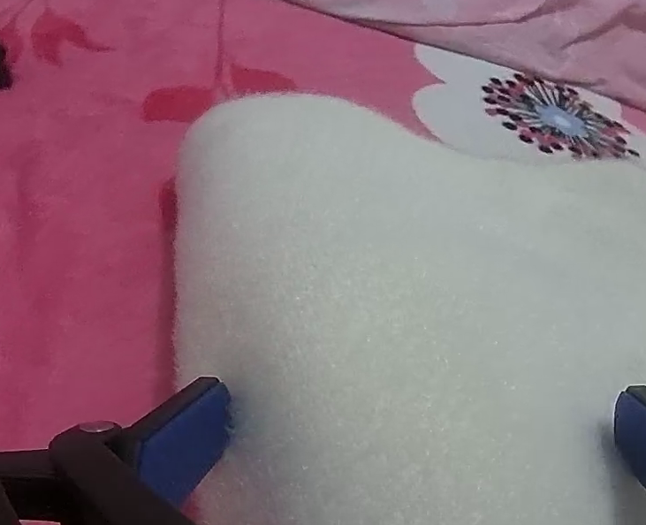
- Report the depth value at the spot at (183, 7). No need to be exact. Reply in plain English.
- Around 465 mm.
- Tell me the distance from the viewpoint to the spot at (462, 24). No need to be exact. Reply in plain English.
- The camera is 522 mm from the spot at (462, 24).
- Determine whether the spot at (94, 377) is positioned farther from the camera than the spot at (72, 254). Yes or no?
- no
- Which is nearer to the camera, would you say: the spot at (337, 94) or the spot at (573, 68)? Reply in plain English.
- The spot at (337, 94).
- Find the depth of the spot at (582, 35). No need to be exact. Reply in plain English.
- About 544 mm.
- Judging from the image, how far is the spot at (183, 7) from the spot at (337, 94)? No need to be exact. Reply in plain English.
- The distance is about 144 mm.
